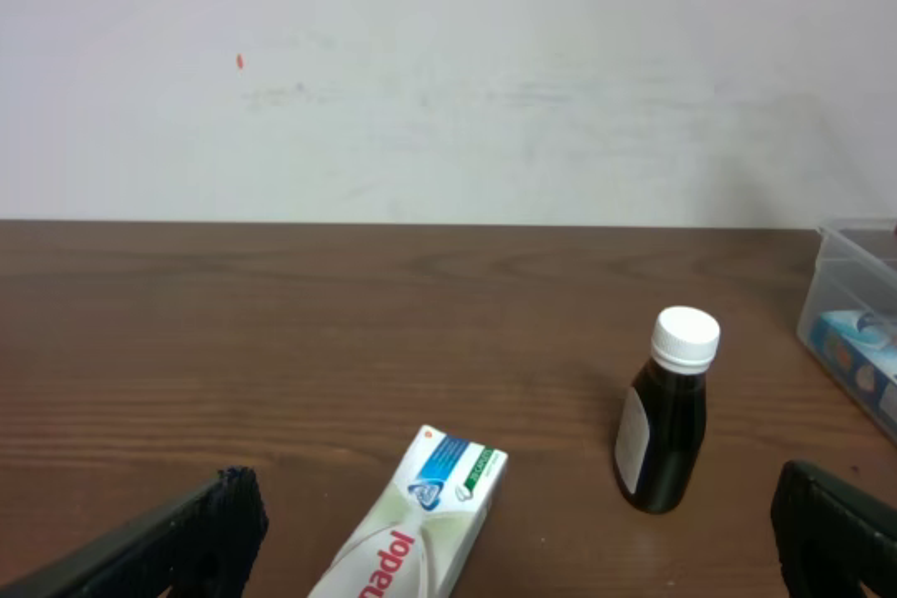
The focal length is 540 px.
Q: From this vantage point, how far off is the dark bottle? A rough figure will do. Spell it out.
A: ten inches
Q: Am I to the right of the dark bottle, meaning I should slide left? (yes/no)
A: no
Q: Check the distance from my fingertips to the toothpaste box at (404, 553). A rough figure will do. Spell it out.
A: six inches
